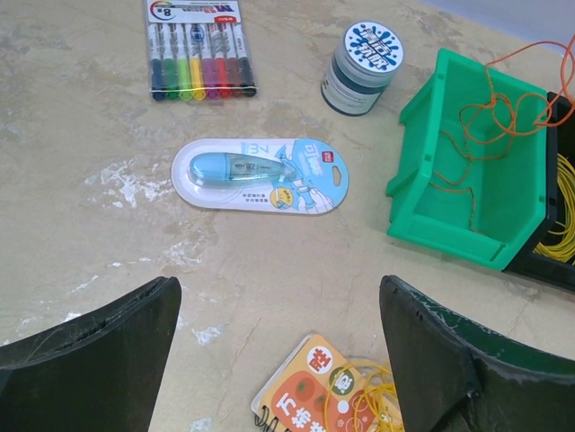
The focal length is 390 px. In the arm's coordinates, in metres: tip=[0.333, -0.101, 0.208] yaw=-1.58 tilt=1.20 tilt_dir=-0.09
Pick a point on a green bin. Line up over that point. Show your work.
Green bin: at (506, 180)
Going straight down, the gripper lands at: (237, 329)
Gap right in the picture: about 0.254 m
Gap up in the picture: about 0.145 m
Picture right, in the arm's axes = (cos(yaw), sin(yaw)) = (cos(-1.58), sin(-1.58)) = (-0.009, -1.000)
Picture up, in the arm's axes = (-sin(yaw), cos(yaw)) = (1.000, -0.009)
Move = gap right * picture right + gap up * picture up = 0.254 * (-0.009, -1.000) + 0.145 * (1.000, -0.009) = (0.143, -0.255) m
Goal = tip + move = (0.333, -0.101) + (0.143, -0.255) = (0.476, -0.356) m
Length of the move = sqrt(0.143^2 + (-0.255)^2) = 0.292 m
Lined up already (within 0.02 m)? 0.292 >= 0.02, so no
